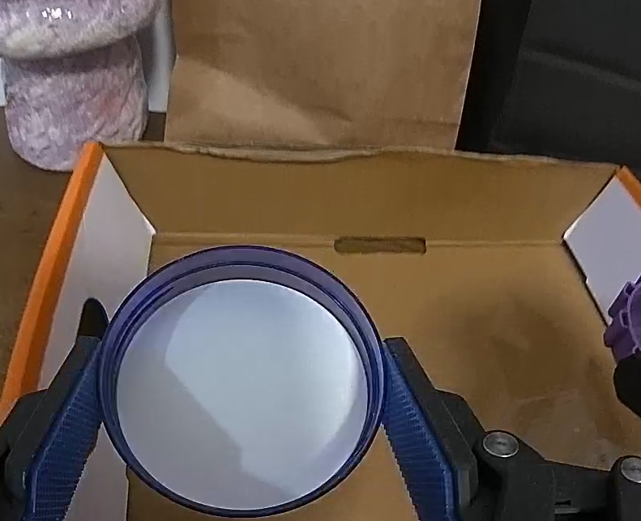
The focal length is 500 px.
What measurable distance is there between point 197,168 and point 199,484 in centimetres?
17.2

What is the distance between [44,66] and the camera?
24.6cm

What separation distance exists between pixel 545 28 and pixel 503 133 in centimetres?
7.1

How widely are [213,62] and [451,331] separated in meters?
0.225

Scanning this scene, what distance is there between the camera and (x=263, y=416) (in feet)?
0.372

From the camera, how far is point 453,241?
30.6cm

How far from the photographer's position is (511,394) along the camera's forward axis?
238 millimetres

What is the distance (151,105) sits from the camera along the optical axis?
1.156 feet

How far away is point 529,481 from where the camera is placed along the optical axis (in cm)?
7.2

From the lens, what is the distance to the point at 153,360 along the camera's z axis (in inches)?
4.53

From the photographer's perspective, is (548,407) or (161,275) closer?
(161,275)

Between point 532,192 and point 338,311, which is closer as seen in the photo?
point 338,311

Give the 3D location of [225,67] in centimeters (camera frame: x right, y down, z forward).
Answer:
(-6.0, -12.7, 30.8)

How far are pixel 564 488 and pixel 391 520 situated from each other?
0.131 metres

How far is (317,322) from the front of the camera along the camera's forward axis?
0.125 m

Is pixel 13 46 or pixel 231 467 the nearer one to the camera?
pixel 231 467

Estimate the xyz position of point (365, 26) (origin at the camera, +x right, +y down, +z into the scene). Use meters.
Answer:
(0.031, -0.139, 0.276)

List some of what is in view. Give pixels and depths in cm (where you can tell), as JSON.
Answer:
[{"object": "clear blue round dish", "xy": [240, 382]}, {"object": "open cardboard box", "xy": [406, 219], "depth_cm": 28.8}]
